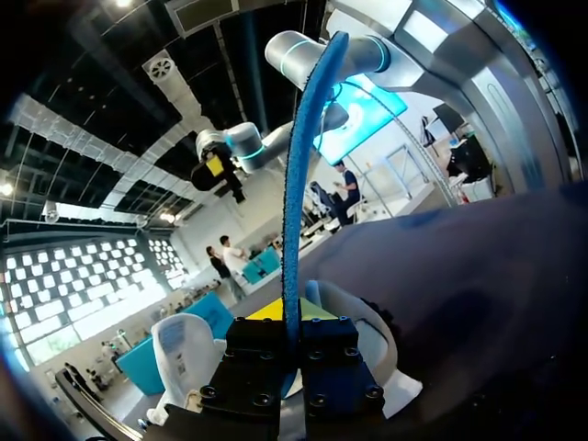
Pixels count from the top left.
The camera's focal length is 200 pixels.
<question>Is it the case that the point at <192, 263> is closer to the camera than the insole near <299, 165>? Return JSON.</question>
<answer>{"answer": false}</answer>
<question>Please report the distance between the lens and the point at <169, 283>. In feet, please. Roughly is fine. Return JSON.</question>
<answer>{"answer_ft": 20}</answer>
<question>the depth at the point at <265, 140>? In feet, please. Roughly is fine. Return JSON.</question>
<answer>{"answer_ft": 2}</answer>
